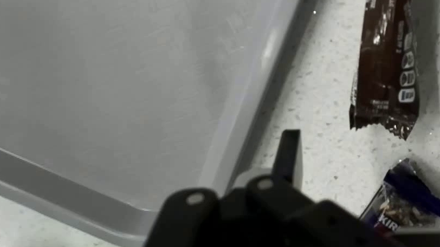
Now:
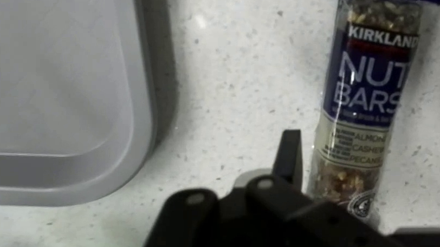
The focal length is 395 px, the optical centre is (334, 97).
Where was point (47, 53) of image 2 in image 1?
[161, 140]
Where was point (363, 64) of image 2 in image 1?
hidden
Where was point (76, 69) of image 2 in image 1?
[175, 156]
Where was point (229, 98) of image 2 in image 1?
hidden
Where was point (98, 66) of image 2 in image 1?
[191, 161]
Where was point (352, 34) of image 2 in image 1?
[381, 220]
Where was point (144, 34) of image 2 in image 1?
[237, 164]
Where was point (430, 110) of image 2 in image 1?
out of view
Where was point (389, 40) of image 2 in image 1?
hidden
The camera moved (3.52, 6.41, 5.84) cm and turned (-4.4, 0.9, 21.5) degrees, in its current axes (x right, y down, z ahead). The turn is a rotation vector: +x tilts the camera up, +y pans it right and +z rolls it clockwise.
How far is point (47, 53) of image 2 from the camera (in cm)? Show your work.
Same point in image 1: (161, 140)
Lens distortion: small
Corrected for the turn = (161, 140) rotated by (4.4, -0.9, -21.5) degrees = (178, 172)
Disparity in x = 178 − 47 = 131 px
Pixels from centre = 178 − 334 = -156 px
Depth = (focal length × move right − pixels from centre × move ahead) ÷ disparity = (395 × 3.52 − (-156) × 5.84) ÷ 131 = (1390.4 − (-911.04)) ÷ 131 = 2301.44 ÷ 131 = 17.6 cm
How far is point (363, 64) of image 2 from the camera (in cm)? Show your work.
Same point in image 1: hidden, so can't triangulate
Depth by eye ≈ 16.9 cm
